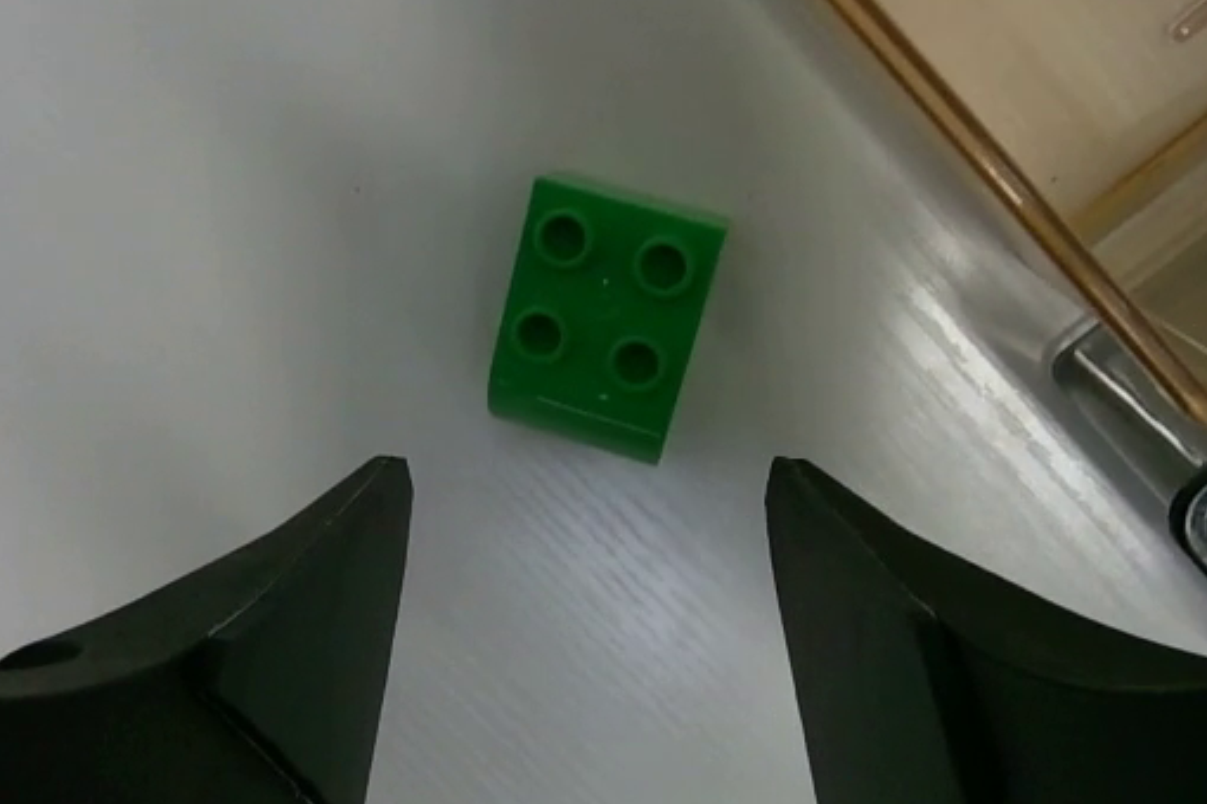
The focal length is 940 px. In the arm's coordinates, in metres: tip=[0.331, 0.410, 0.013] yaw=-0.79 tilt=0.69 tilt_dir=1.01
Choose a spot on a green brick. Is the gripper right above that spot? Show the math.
Green brick: at (616, 266)
Going straight down, the gripper lands at: (596, 456)
Error right in the image ≈ 0.003 m
Error up in the image ≈ 0.032 m
Image right, in the arm's axes = (cos(yaw), sin(yaw)) = (cos(-0.79), sin(-0.79)) = (0.704, -0.710)
Image up, in the arm's axes = (-sin(yaw), cos(yaw)) = (0.710, 0.704)
Move = error right × image right + error up × image up = 0.003 × (0.704, -0.710) + 0.032 × (0.710, 0.704) = (0.025, 0.020) m
Goal = tip + move = (0.331, 0.410) + (0.025, 0.020) = (0.356, 0.430) m
Distance to move = √(0.025² + 0.020²) = 0.032 m
Lined up (within 0.02 m)? 0.032 ≥ 0.02, so no
